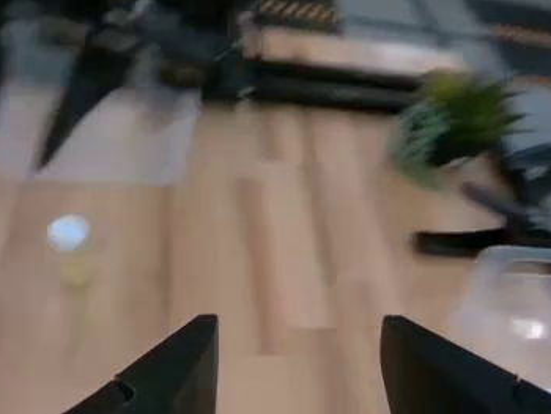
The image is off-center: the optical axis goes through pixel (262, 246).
Relative to the gripper's fingertips, what are the x, y and z of the small bottle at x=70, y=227? Camera axes x right, y down, z forward; units metres. Answer: (-0.147, -0.033, 0.260)
